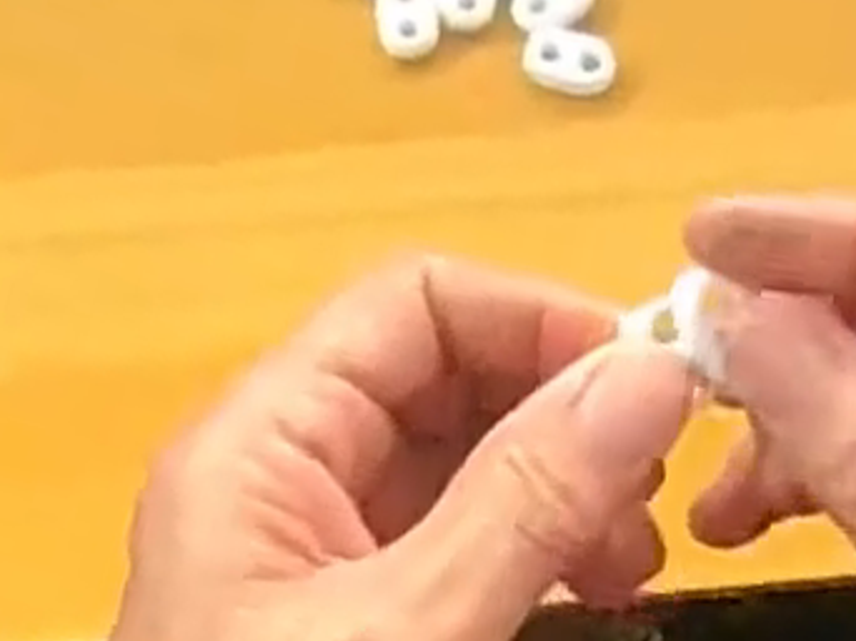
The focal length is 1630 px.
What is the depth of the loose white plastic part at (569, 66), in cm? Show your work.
Edge pixels: (521, 61), (616, 61)
True size ~ 2.4 cm
Size in pixels = 616 - 521 = 95 px
Distance from the camera = focal length * true size / size in pixels = 1630 * 2.4 / 95 = 41.2 cm
